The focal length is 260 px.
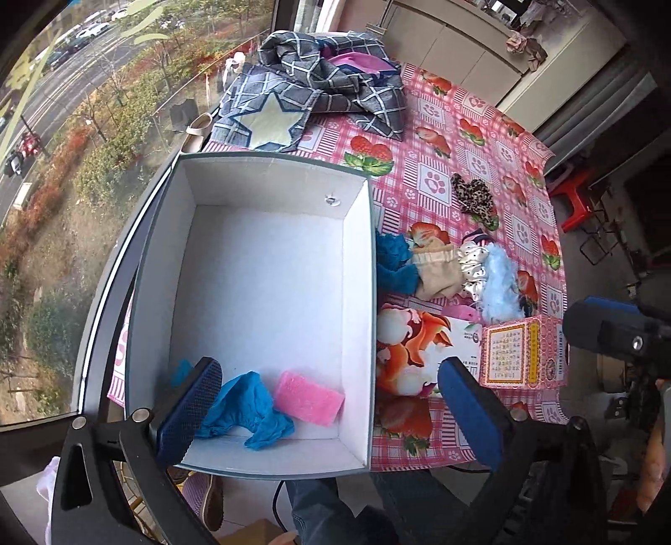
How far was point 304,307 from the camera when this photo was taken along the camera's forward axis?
0.292 metres

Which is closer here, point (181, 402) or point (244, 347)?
point (181, 402)

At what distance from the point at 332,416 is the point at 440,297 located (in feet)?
0.651

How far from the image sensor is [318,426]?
0.257 m

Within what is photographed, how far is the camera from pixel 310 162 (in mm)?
239

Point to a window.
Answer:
(63, 167)

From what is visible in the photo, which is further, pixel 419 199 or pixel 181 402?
pixel 419 199

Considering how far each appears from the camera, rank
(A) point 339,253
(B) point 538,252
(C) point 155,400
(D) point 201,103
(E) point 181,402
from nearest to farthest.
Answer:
(E) point 181,402, (C) point 155,400, (A) point 339,253, (B) point 538,252, (D) point 201,103

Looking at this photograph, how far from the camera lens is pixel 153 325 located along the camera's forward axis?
0.657 ft

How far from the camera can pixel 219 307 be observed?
0.884 ft

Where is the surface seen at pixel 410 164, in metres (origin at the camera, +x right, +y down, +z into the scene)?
(0.140, -0.208, 0.393)

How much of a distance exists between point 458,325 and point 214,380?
0.841 ft

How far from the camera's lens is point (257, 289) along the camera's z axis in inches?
11.20

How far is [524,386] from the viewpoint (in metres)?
0.193

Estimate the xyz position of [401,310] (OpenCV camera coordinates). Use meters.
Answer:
(0.073, 0.025, 0.253)

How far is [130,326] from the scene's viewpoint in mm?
158

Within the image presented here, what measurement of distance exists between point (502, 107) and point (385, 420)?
188.2 centimetres

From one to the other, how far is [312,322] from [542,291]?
0.482 meters
